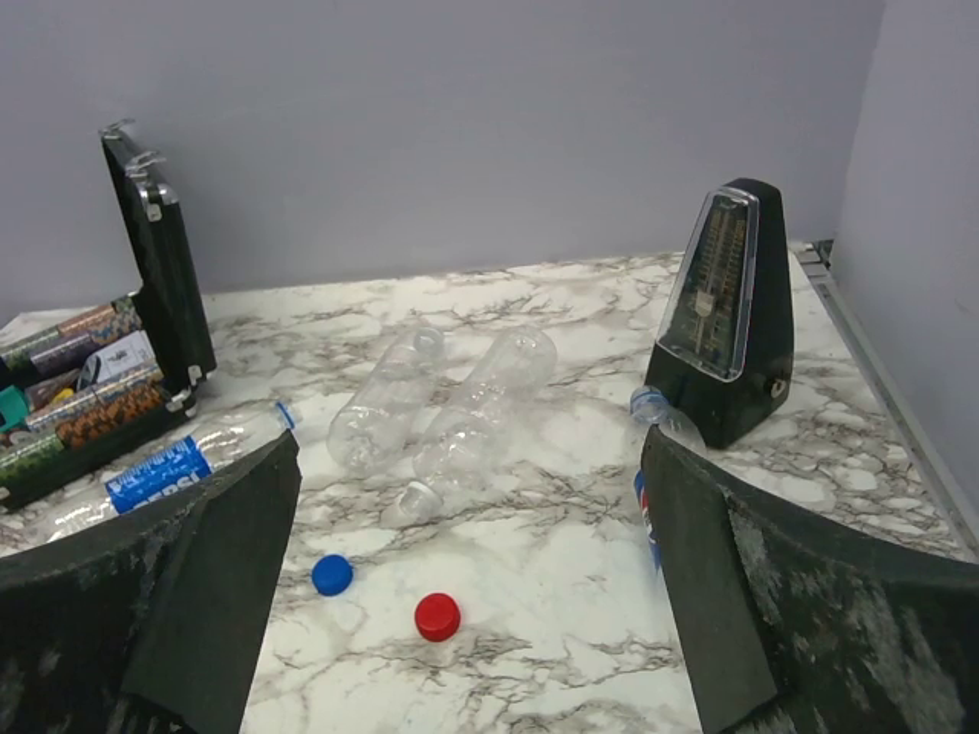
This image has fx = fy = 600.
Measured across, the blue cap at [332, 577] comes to 1.2 in.
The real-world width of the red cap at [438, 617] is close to 1.3 in.
